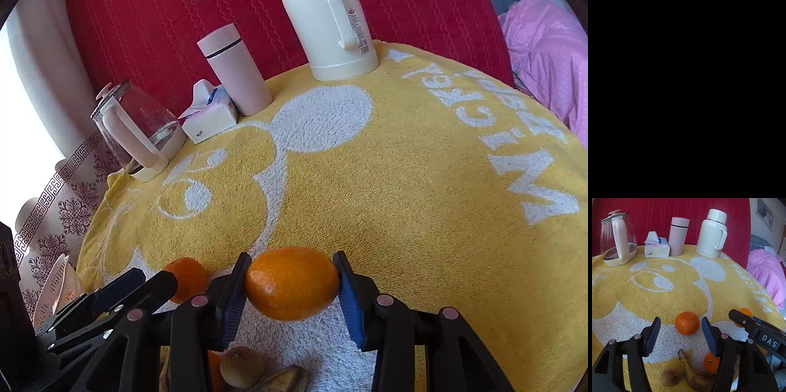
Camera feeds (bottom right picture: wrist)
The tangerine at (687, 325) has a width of 3.9cm.
